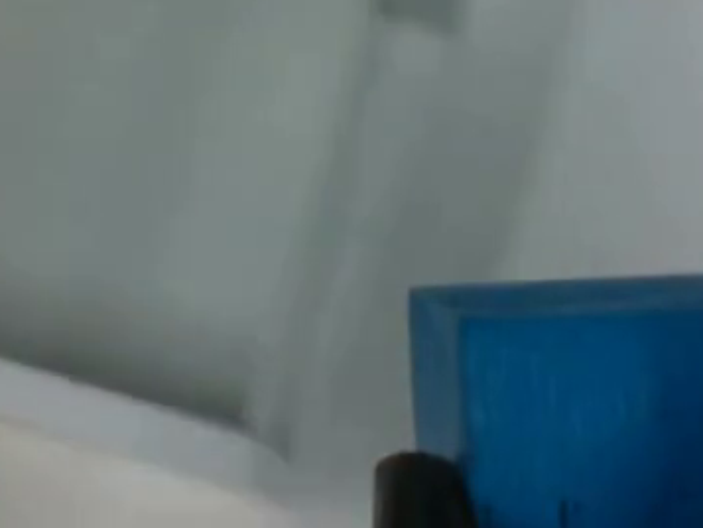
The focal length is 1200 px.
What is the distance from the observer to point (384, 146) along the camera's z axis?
36.9 cm

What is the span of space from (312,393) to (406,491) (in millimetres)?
237

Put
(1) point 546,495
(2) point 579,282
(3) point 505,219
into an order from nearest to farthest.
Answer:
(1) point 546,495 < (2) point 579,282 < (3) point 505,219

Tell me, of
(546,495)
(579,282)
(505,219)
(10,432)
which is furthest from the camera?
(505,219)

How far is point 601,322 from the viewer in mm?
110

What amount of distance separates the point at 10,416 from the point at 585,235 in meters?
0.17

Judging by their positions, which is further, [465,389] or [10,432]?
[10,432]

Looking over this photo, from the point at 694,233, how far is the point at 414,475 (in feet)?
0.89

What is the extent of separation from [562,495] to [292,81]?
282mm

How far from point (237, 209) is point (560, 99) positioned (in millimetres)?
106

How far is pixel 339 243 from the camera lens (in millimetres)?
357

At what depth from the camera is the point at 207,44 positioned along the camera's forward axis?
381mm

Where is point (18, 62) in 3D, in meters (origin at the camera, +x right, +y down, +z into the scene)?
(-0.107, -0.065, 0.377)

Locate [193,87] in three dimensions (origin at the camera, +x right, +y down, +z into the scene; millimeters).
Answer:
(-50, -56, 375)

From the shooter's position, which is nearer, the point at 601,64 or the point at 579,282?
the point at 579,282

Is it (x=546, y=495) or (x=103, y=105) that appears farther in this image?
(x=103, y=105)

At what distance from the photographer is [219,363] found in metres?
0.34

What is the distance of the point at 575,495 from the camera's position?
10.8cm

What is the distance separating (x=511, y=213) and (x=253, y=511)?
0.12 metres

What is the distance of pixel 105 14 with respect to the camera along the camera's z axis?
0.38m

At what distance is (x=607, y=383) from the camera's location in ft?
0.36

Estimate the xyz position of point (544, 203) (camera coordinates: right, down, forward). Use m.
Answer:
(0.057, -0.018, 0.364)

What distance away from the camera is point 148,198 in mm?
361
